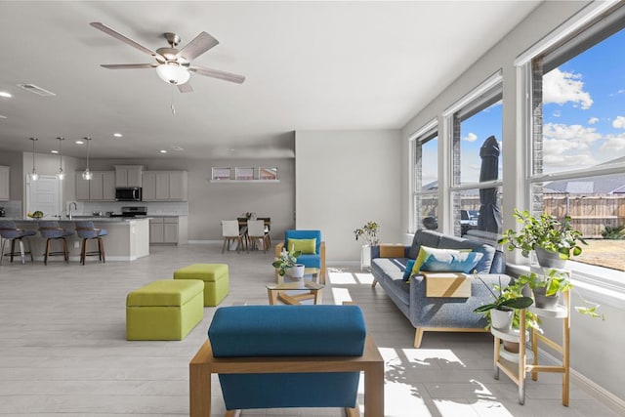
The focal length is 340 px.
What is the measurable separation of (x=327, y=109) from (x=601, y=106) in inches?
146

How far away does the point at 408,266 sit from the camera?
3436 mm

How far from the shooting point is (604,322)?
2.13 m

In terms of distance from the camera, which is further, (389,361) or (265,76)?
(265,76)

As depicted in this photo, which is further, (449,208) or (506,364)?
(449,208)

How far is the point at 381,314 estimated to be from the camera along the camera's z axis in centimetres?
371

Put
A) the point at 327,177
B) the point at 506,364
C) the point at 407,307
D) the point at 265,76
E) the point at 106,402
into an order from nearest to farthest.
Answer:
the point at 106,402
the point at 506,364
the point at 407,307
the point at 265,76
the point at 327,177

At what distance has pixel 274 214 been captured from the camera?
11.1 metres

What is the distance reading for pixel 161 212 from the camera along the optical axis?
36.3 ft

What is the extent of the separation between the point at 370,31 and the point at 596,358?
3.01m

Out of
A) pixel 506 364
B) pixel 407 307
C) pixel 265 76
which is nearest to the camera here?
pixel 506 364

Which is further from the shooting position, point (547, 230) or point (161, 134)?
point (161, 134)

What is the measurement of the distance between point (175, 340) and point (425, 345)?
2199mm

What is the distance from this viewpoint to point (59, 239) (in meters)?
7.29

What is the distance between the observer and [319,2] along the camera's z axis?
2605 mm

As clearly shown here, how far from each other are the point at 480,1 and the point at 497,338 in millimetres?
2530

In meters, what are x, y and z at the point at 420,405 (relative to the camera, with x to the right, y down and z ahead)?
(0.65, 1.19, 2.04)

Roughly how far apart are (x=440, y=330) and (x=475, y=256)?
0.73 m

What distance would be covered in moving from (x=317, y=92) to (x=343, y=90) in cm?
35

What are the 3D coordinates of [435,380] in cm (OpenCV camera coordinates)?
(84, 118, 233)

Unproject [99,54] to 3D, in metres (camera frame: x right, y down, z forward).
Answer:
(-2.20, -1.59, 3.48)

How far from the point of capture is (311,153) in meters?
6.83

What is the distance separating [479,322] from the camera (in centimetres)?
286
